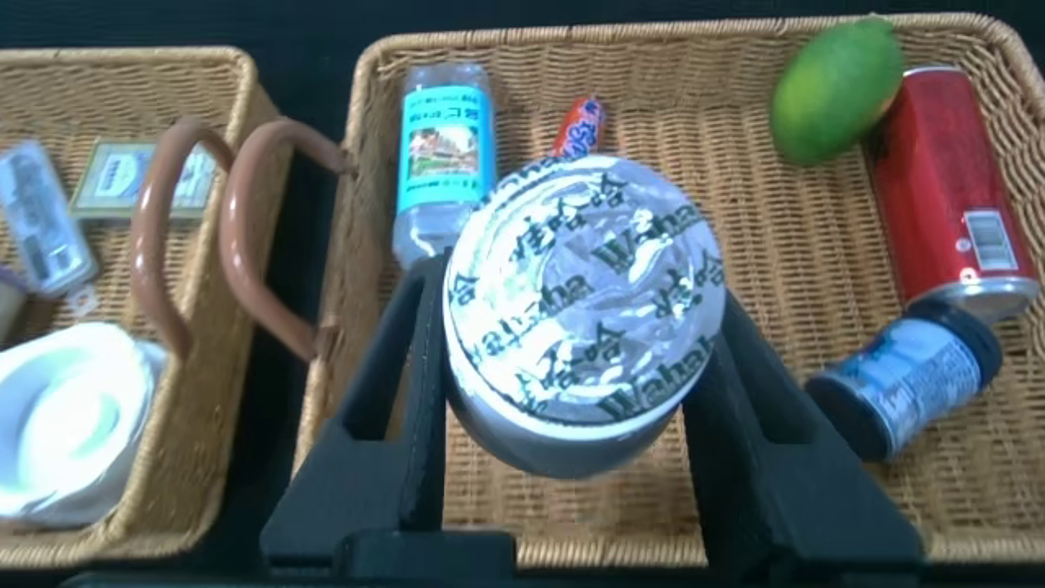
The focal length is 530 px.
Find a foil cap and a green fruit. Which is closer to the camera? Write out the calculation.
Foil cap: at (585, 293), depth ≈ 8.0 cm
Green fruit: at (843, 74), depth ≈ 30.1 cm
Compare the depths: 8.0 < 30.1
Closer to the camera: foil cap
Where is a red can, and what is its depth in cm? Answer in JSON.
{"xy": [964, 263], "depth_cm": 27.2}
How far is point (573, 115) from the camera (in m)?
0.347
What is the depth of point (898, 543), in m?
0.064
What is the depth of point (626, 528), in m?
0.274
